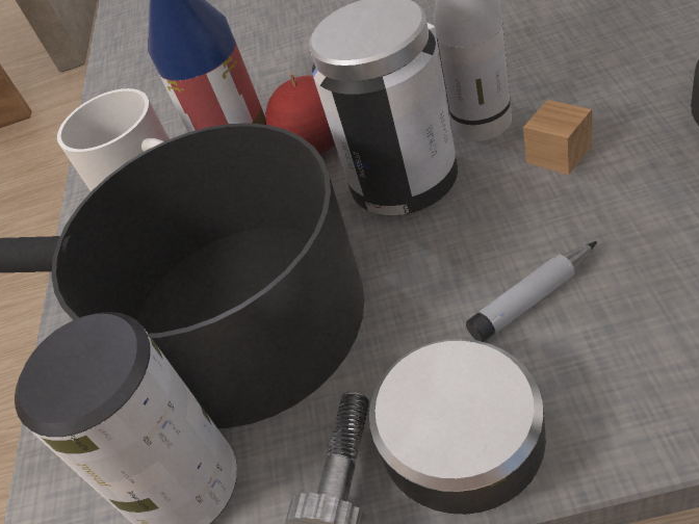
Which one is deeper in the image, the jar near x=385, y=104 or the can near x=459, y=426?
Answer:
the jar
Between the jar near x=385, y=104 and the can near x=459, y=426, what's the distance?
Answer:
about 0.194m
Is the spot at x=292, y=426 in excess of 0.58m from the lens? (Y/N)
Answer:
N
